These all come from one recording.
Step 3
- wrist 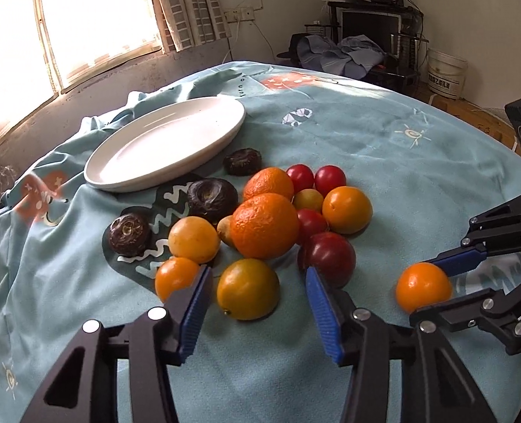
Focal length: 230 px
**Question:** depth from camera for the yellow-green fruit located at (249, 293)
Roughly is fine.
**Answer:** 13cm.

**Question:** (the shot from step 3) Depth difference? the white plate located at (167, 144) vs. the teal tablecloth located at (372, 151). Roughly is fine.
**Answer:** 8cm.

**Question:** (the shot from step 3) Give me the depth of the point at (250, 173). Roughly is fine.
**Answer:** 25cm.

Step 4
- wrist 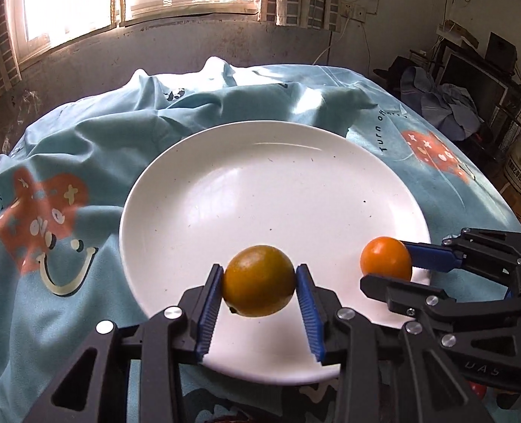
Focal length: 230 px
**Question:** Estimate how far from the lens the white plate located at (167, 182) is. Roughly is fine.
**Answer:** 20cm.

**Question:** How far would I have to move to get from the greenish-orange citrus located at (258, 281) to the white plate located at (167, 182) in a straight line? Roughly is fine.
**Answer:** 14cm.

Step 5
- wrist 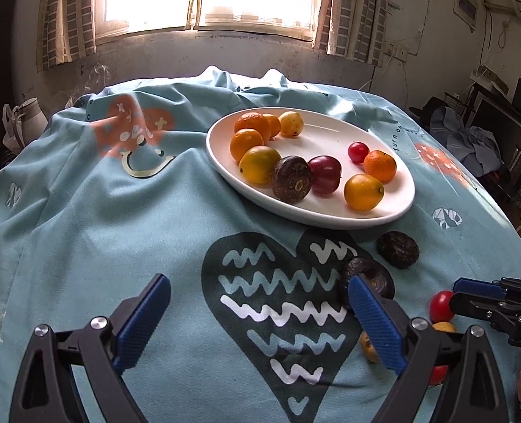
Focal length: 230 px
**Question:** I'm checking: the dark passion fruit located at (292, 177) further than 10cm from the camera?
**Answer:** Yes.

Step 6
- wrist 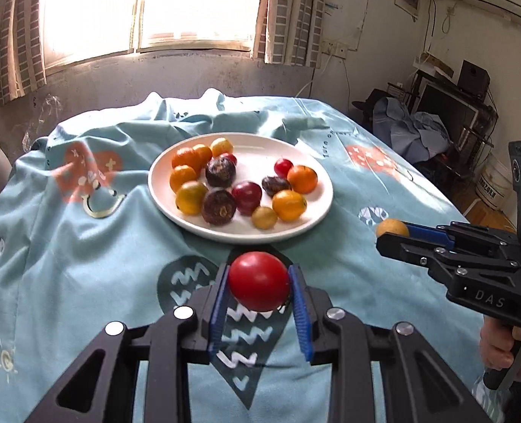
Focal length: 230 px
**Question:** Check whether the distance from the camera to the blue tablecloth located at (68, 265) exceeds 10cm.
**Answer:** Yes.

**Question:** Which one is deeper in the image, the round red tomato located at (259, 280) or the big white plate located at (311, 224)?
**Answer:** The big white plate.

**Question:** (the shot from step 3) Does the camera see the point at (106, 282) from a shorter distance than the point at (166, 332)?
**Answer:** No.

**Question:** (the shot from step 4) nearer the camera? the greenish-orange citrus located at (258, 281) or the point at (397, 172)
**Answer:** The greenish-orange citrus located at (258, 281).

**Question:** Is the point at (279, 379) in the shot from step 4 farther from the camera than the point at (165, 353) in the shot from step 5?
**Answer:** No.

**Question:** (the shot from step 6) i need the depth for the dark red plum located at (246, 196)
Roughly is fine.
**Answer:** 27cm.

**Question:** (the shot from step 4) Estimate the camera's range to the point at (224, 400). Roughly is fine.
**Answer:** 10cm.

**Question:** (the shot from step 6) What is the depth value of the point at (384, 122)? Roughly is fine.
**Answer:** 101cm.

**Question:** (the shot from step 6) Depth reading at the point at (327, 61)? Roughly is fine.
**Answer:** 105cm.

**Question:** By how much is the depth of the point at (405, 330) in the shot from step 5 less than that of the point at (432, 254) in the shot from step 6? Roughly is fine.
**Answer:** 5cm.

